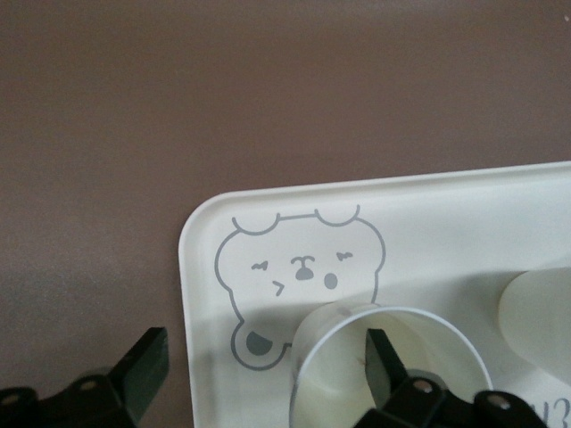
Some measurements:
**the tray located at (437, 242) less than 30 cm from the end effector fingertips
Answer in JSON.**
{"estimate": true}

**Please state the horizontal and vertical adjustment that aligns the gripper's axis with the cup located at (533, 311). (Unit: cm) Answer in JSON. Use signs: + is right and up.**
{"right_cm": 14.3, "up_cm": 1.0}

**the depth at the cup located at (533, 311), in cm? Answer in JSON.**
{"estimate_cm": 18.5}

